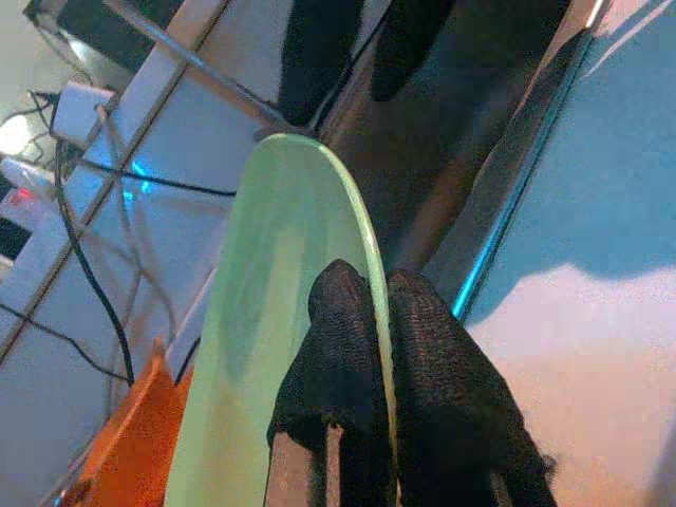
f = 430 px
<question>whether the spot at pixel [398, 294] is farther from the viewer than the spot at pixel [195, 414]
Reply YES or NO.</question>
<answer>NO</answer>
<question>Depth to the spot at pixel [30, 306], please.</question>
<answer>~51.2 centimetres</answer>
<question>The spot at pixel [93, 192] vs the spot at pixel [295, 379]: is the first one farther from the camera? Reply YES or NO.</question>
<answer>YES</answer>
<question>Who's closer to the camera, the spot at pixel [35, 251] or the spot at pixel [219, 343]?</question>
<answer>the spot at pixel [219, 343]</answer>
